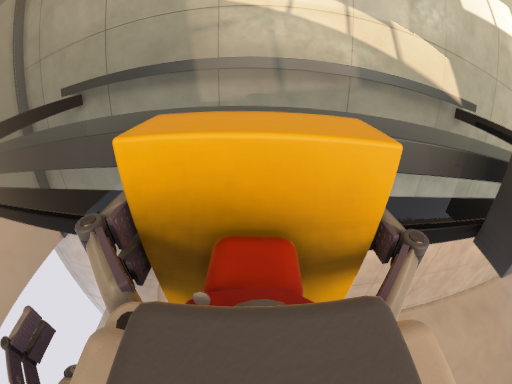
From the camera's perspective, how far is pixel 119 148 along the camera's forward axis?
7.0cm

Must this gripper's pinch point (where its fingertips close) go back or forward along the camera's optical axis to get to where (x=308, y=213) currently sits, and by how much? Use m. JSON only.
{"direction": "back", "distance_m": 0.050}

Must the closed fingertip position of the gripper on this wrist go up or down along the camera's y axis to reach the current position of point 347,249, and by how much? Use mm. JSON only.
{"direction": "down", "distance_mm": 19}

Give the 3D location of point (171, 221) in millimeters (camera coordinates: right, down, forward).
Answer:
(-35, 12, 86)

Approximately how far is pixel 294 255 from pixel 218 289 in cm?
3.0

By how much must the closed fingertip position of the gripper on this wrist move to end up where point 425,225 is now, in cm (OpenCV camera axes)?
(14.6, 2.1, 1.7)

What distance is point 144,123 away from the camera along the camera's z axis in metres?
0.088

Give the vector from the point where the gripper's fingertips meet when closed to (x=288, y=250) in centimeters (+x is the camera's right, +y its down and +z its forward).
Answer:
(1.1, 1.4, -5.5)

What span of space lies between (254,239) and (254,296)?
0.104 feet

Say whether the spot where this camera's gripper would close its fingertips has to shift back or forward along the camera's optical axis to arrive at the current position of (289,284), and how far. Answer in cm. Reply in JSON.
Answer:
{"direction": "back", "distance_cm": 6.9}

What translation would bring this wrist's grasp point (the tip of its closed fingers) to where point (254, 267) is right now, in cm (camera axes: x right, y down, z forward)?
(-0.1, 1.7, -6.3)

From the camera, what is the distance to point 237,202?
8.1 centimetres

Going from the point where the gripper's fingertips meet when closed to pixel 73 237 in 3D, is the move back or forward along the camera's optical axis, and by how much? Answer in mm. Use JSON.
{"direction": "forward", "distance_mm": 1188}

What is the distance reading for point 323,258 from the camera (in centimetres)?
9.6

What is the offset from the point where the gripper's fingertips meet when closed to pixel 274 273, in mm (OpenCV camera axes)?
(6, 18, -65)

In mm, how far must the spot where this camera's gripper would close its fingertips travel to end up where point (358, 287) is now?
1745

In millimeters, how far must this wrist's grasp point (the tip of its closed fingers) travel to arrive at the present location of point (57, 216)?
191

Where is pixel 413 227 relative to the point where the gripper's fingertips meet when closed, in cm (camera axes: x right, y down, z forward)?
(13.0, 2.2, 1.6)

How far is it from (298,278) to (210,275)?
0.029 m

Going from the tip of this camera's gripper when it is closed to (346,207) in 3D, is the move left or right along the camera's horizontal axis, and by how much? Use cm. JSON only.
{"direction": "right", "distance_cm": 3.5}
